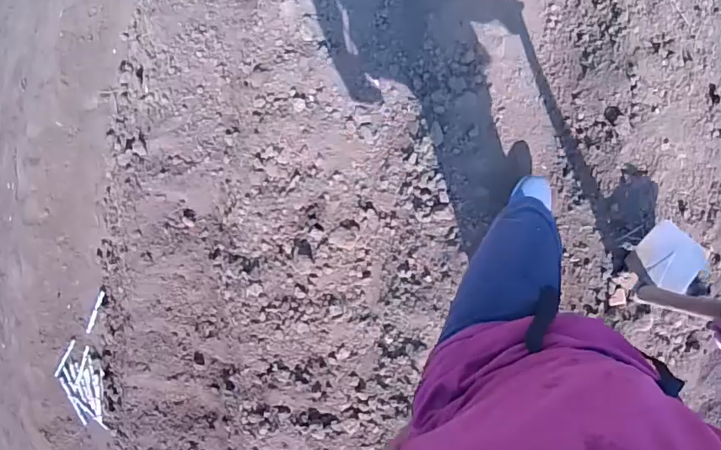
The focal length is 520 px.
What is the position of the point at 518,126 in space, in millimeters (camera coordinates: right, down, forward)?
(427, -275, 1369)

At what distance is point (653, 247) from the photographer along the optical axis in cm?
109.2

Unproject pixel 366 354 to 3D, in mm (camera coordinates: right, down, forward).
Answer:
(11, 363, 1446)

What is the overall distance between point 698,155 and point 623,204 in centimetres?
31.3

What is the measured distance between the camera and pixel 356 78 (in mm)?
1498

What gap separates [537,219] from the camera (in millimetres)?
789

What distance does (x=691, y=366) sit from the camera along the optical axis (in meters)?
1.23

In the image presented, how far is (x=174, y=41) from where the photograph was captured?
1563mm

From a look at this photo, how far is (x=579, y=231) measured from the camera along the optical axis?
4.211 feet

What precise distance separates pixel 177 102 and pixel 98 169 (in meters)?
0.48

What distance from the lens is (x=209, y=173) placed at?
63.64 inches

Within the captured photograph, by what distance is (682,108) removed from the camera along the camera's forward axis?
4.026ft

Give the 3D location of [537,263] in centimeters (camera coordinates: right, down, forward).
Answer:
(25.4, 5.6, 71.6)

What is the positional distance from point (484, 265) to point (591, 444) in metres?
0.50

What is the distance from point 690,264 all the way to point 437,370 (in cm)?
84.3

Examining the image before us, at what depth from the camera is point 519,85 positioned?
4.478 ft
